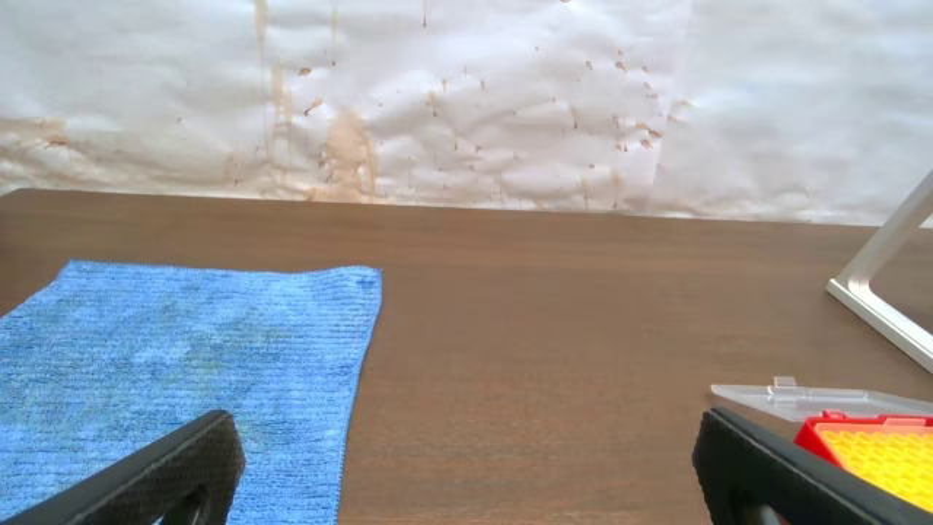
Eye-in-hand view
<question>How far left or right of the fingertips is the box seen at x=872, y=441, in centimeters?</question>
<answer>My estimate is 20.8 cm right.</answer>
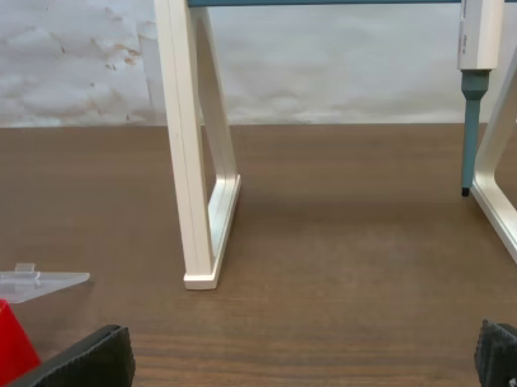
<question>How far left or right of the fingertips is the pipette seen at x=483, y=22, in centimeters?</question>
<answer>My estimate is 10.6 cm right.</answer>
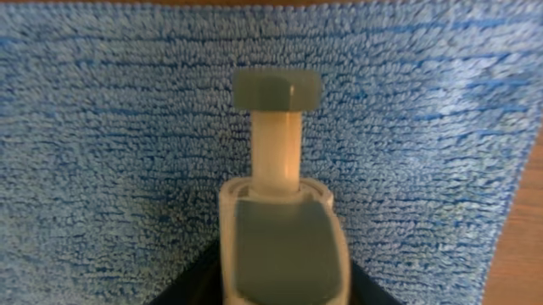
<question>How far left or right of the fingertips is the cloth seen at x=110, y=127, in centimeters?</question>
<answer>My estimate is 5.0 cm left.</answer>
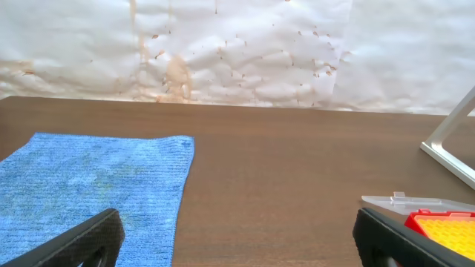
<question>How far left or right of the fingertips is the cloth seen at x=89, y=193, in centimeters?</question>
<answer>My estimate is 20.8 cm left.</answer>
